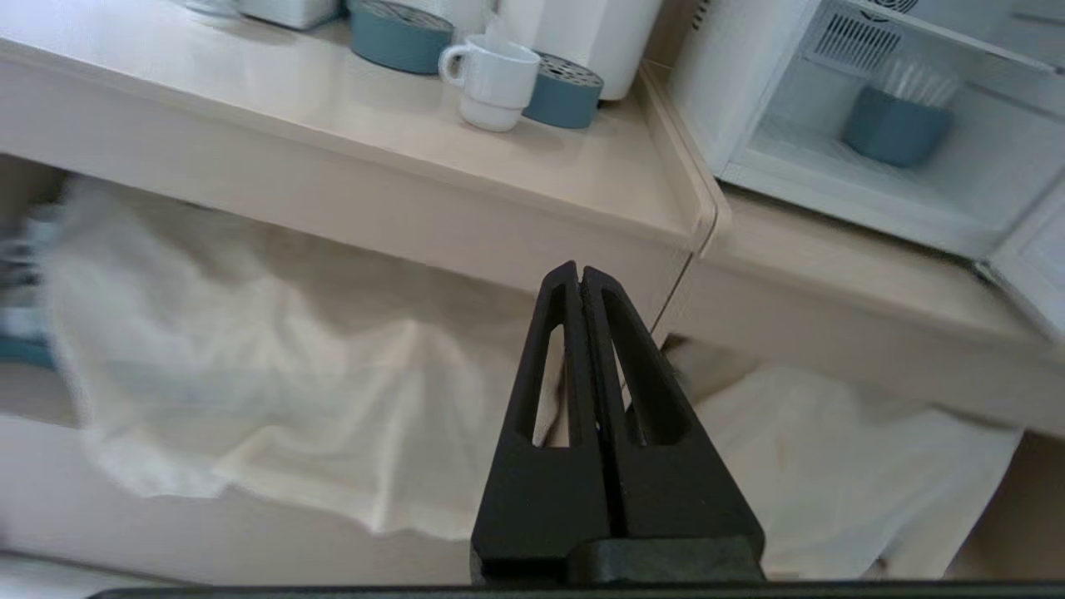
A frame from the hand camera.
What's the depth to the cup? Roughly is fine.
=> 50 centimetres
For a two-finger grasp, how wide is the cup? Roughly is fine.
=> 8 centimetres
